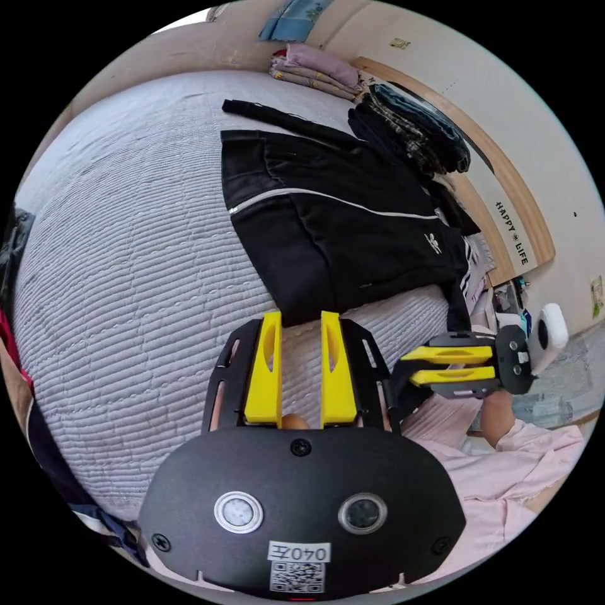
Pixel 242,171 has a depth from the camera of 8.6 inches.
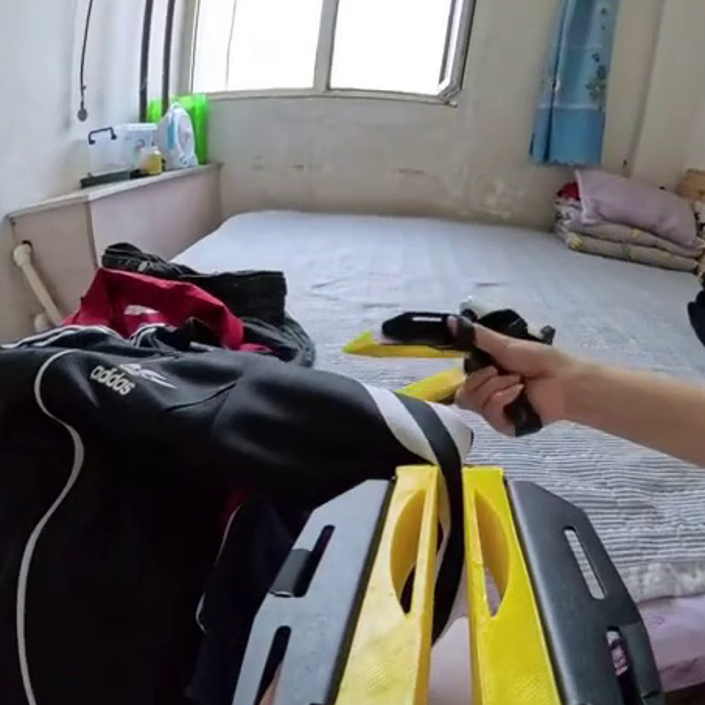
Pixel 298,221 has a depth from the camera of 85.8 inches.
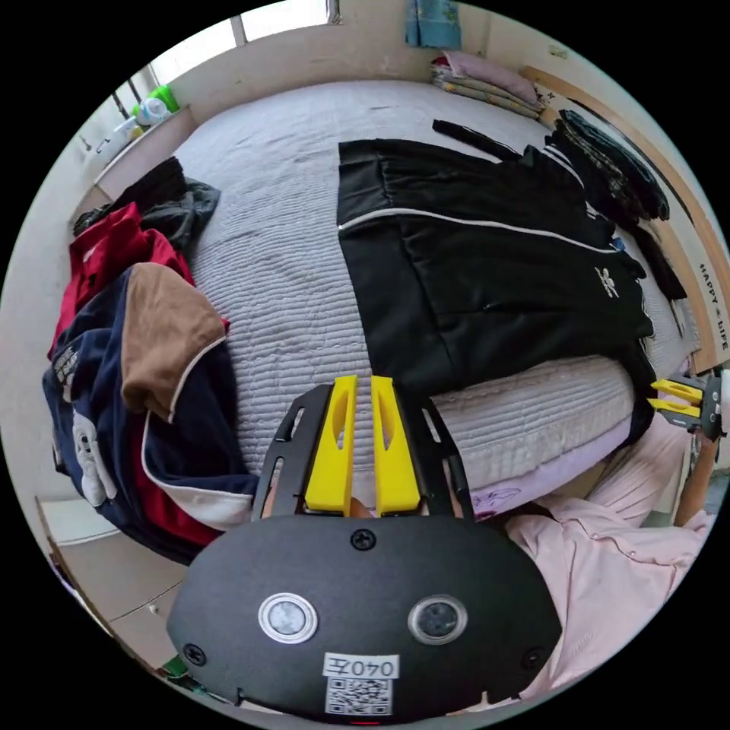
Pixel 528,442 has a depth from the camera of 8.2 inches.
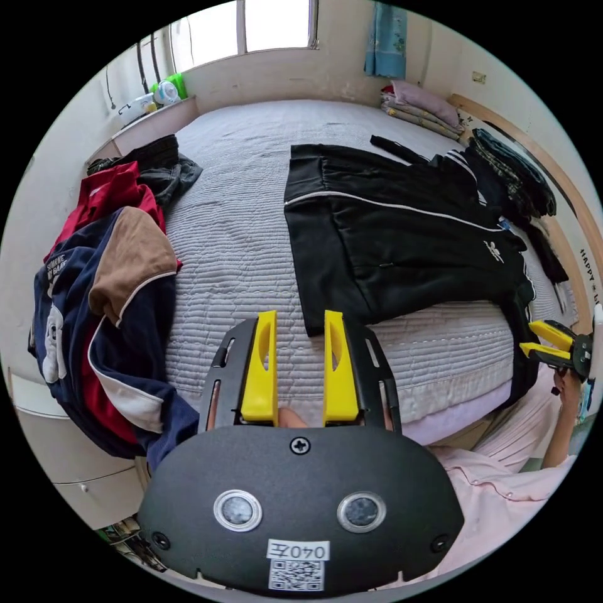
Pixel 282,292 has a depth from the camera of 9.0 inches.
